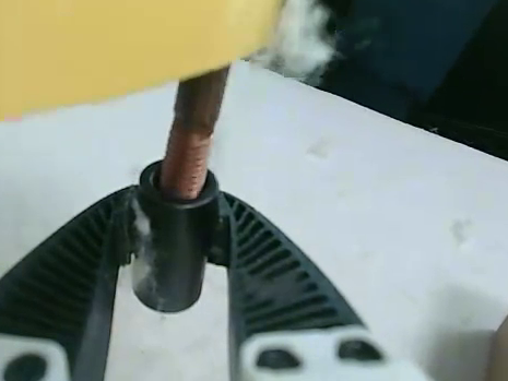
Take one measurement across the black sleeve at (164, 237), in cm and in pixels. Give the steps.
Actual size ≈ 2.1 cm
Endpoints: (130, 230), (212, 247)
Size in pixels = √((212 − 130)² + (247 − 230)²) = 84 px
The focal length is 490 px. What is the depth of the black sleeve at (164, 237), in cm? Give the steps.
Depth = focal length × actual size ÷ size in pixels = 490 × 2.1 ÷ 84 = 12.2 cm
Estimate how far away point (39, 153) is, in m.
0.333
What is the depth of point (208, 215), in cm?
11.7
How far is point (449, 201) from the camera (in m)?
0.349
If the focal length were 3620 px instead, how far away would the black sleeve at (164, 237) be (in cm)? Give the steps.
Depth = focal length × actual size ÷ size in pixels = 3620 × 2.1 ÷ 84 = 90.5 cm
